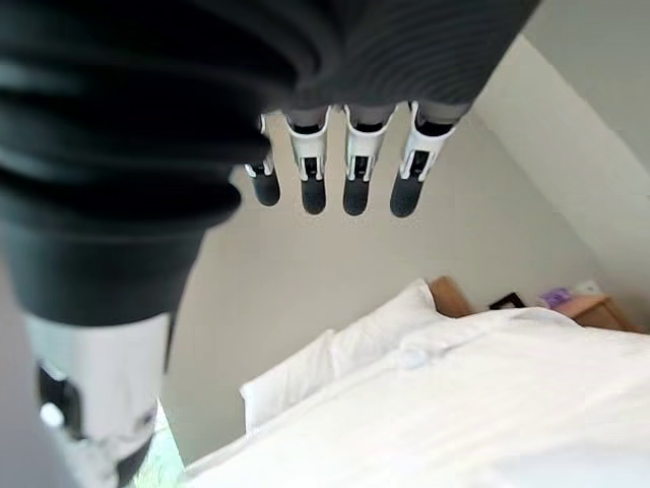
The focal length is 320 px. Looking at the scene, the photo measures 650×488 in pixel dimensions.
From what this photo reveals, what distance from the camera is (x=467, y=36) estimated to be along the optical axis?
7.1 cm

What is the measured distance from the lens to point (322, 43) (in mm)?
66

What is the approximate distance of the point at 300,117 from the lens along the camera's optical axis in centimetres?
12.9

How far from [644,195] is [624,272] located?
17.53 inches

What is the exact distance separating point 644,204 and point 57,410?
152.5cm

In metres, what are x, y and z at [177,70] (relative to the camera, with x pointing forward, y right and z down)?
(0.055, -0.023, -0.032)

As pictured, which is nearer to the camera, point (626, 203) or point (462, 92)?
point (462, 92)

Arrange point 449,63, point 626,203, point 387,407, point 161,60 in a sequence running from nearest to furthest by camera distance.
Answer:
point 161,60 < point 449,63 < point 387,407 < point 626,203

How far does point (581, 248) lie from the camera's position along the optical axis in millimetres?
1479

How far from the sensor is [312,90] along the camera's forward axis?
7.6cm

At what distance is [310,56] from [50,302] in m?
0.07

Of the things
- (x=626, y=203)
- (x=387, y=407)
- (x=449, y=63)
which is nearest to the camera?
(x=449, y=63)

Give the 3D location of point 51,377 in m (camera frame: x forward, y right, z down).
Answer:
(0.078, -0.063, 0.029)

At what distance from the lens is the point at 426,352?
3.364 feet

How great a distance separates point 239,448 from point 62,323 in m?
1.22

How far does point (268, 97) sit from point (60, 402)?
3.45 inches

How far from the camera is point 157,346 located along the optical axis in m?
0.09

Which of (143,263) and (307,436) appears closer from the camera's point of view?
(143,263)

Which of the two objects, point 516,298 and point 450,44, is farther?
point 516,298

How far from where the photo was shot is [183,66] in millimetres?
55

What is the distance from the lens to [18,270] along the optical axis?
6.4cm

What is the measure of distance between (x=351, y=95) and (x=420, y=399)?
78.2 cm

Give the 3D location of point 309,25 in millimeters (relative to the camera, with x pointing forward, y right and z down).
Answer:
(61, 0, -44)
